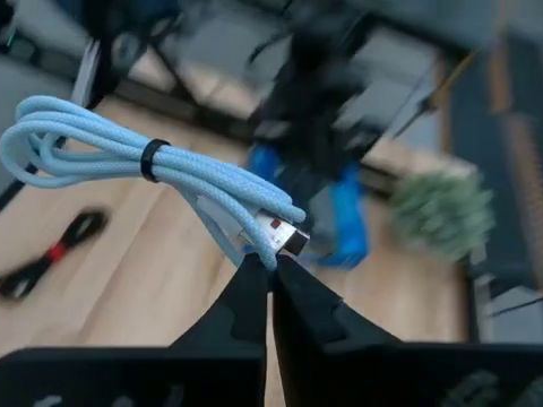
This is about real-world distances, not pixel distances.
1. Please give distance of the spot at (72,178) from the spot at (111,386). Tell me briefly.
Approximately 10.3 cm.
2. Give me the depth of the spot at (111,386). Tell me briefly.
Somewhere near 3.4 cm.
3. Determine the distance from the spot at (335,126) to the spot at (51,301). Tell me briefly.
Around 44.3 cm.
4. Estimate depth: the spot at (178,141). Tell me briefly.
67.7 cm.
